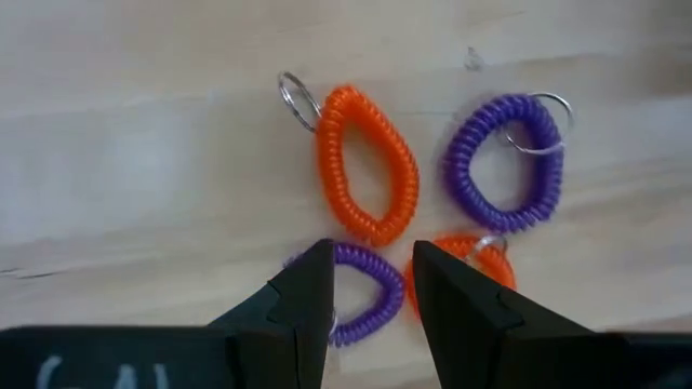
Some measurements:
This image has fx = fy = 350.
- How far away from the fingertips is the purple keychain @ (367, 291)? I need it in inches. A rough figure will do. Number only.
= 2
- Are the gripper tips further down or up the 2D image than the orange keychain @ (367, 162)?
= down
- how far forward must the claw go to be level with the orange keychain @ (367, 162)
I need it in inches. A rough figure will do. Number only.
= 2
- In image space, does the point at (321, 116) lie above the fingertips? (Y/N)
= Y
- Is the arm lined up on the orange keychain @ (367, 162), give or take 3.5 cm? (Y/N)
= Y
